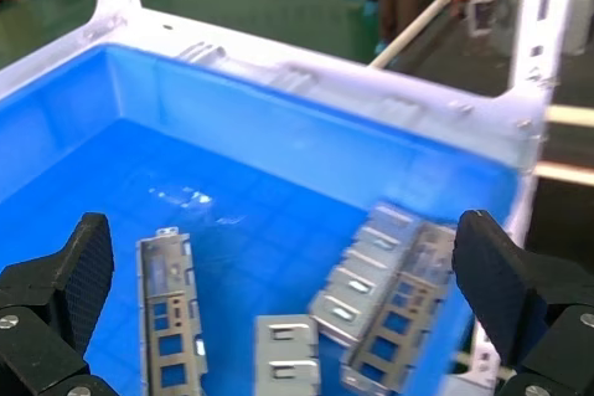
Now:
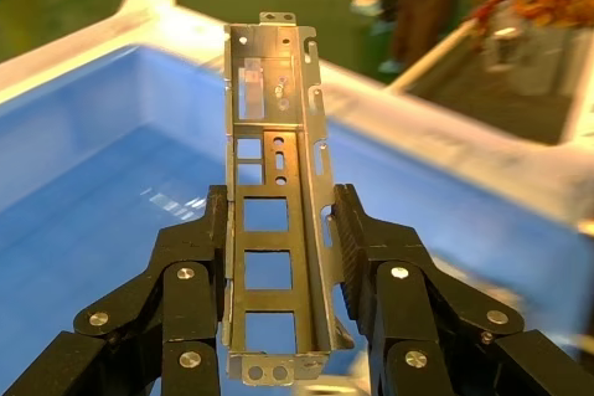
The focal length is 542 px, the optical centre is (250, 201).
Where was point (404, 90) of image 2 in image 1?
[386, 63]
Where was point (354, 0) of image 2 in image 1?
out of view
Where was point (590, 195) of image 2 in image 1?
[537, 137]
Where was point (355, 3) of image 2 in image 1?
out of view
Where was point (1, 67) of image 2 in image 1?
out of view
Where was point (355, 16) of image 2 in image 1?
out of view
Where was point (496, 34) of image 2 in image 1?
out of view
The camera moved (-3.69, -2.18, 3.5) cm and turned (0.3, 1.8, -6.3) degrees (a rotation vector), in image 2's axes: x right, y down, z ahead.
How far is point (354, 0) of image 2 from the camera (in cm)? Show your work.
Match in image 1: out of view, so can't triangulate
Estimated depth ≈ 373.6 cm
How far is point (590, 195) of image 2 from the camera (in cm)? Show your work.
Match in image 1: (537, 137)
Lens distortion: small
Without the rotation = (537, 137) rotated by (-0.3, -1.8, 6.3) degrees = (520, 171)
Parallax in x = 520 − 590 = -70 px
Pixels from centre = 520 − 250 = 270 px
Depth = (focal length × move right − pixels from centre × move ahead) / parallax = (542 × (-3.69) − 270 × 3.5) / (-70) = (-1999.98 − 945) / (-70) = -2944.98 / (-70) = 42.1 cm
